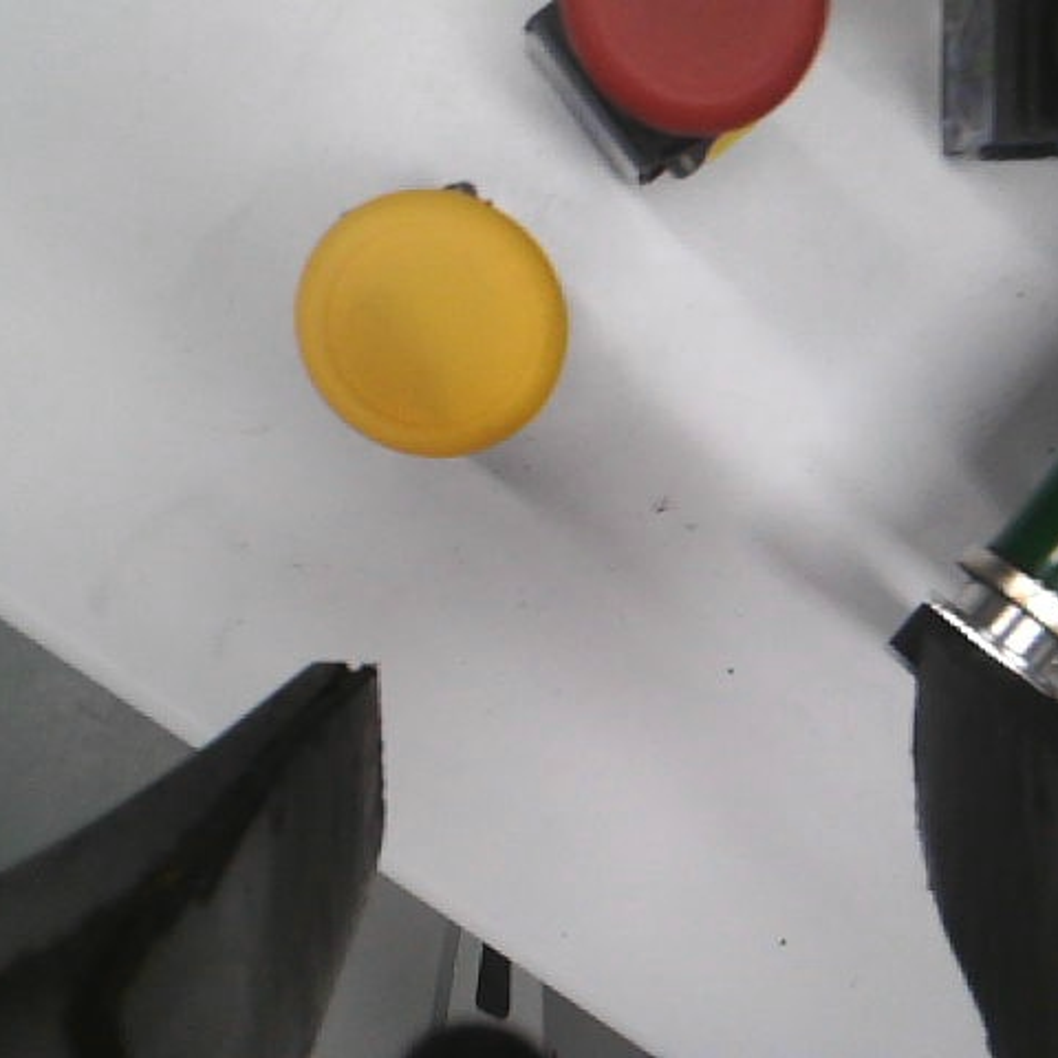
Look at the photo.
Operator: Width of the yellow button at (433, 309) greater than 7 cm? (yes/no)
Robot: No
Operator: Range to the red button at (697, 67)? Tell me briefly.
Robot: That's 15.3 cm.
